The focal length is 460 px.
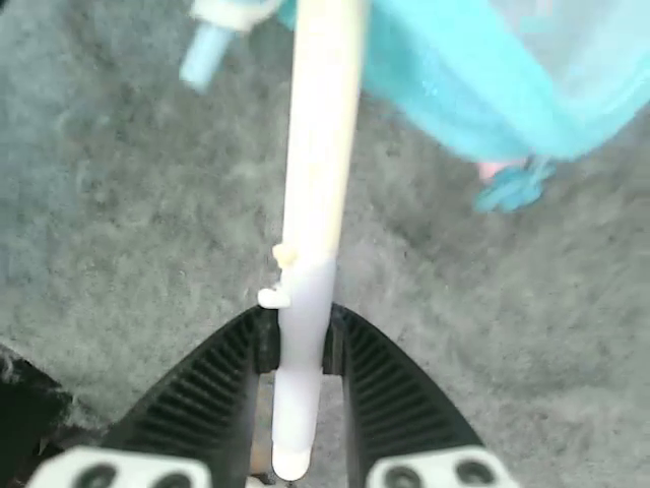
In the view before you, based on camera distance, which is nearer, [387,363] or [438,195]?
[387,363]

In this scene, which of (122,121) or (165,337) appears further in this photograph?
(165,337)

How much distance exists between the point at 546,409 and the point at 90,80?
26.1cm

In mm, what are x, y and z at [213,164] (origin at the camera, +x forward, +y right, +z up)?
(182, -42, 30)

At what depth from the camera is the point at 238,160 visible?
181 mm

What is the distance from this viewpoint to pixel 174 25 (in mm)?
158

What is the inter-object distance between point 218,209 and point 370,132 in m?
0.069

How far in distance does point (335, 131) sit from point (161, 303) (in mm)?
149

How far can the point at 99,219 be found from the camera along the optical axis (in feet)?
0.640

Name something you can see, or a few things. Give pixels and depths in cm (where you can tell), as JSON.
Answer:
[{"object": "pouch", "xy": [488, 82]}, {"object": "cream pen", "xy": [317, 173], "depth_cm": 10.3}]

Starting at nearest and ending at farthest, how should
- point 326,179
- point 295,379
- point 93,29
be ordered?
point 326,179 < point 295,379 < point 93,29

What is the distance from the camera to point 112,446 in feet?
0.256

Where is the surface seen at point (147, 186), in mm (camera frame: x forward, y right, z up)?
(187, -70, 21)

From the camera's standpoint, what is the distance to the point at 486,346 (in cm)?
22.4

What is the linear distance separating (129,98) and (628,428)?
0.294m

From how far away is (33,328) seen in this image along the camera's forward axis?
0.225 metres

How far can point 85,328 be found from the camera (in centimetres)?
22.4

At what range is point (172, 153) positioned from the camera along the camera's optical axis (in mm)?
180
